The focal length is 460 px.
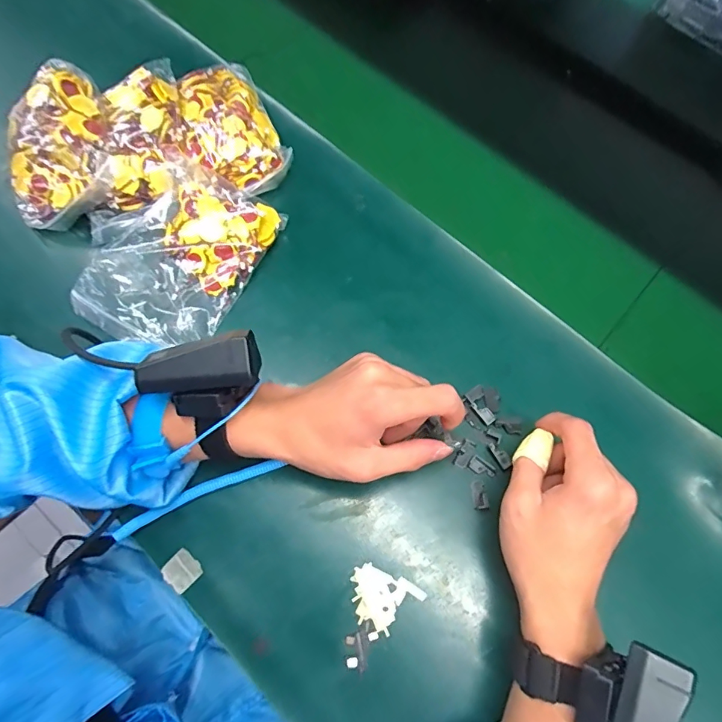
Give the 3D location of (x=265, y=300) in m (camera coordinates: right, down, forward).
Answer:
(-0.080, -0.051, 0.404)

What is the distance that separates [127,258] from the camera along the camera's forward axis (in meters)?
0.394

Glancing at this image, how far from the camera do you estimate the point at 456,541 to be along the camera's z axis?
33.4cm

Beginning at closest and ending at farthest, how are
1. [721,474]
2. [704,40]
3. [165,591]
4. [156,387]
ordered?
1. [156,387]
2. [721,474]
3. [165,591]
4. [704,40]

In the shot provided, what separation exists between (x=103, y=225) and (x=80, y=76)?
134 mm

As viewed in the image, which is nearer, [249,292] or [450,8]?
[249,292]

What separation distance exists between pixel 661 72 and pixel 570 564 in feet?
2.468

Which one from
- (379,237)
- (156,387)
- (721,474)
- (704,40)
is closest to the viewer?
(156,387)

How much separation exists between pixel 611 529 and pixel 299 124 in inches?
17.44

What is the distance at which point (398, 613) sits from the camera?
0.316 meters

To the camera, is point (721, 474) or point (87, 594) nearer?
point (721, 474)

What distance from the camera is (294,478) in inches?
13.90

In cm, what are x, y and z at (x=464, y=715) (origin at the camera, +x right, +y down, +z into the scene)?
(6.9, 23.2, 29.2)

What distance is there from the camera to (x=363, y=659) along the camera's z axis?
30.5 cm

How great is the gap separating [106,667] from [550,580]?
0.886ft

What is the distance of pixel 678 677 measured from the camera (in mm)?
217

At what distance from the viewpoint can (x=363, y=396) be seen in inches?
10.59

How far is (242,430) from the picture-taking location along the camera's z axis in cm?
30.3

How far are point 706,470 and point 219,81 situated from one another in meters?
0.552

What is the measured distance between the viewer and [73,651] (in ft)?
0.915

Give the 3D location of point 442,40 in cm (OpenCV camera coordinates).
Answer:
(12.6, -48.4, 69.6)

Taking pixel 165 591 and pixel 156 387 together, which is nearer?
pixel 156 387

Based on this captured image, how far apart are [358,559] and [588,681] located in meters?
0.159
